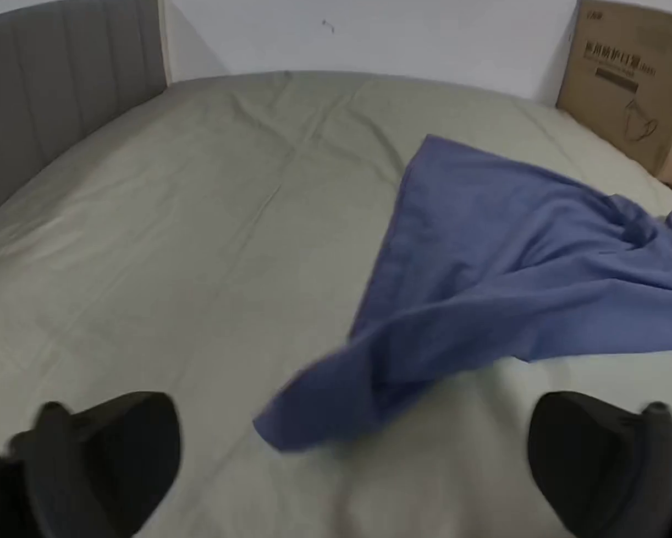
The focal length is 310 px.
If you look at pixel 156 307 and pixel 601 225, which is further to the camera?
pixel 601 225

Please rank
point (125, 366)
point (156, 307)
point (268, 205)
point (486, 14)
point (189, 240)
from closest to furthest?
1. point (125, 366)
2. point (156, 307)
3. point (189, 240)
4. point (268, 205)
5. point (486, 14)

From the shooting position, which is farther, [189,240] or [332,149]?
[332,149]

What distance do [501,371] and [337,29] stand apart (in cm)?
108.9

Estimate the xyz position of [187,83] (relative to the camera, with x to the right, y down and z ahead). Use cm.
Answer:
(-49.3, -59.1, 82.8)

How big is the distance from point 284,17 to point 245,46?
0.17m

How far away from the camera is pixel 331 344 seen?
0.664 ft

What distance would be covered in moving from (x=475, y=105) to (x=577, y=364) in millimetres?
738

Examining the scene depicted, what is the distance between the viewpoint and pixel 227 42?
85.2cm

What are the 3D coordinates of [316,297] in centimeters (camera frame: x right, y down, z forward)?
(-1.5, 2.1, 23.1)

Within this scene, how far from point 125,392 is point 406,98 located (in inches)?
29.73

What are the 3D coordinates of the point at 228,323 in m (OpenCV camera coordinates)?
(-0.076, 0.039, 0.212)

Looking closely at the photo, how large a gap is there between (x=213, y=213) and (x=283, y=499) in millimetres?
265

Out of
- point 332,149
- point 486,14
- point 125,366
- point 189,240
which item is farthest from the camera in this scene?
point 486,14

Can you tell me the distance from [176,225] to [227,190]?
75 mm

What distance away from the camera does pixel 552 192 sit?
0.34 meters

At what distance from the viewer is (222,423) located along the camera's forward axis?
16.1 cm

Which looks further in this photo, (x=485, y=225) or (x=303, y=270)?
(x=485, y=225)

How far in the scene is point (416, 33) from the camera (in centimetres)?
83.3

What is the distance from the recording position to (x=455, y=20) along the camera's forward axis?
78.4 cm

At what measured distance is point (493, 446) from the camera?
0.14m

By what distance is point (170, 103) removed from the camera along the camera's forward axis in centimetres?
64.7

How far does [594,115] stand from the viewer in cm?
74.1
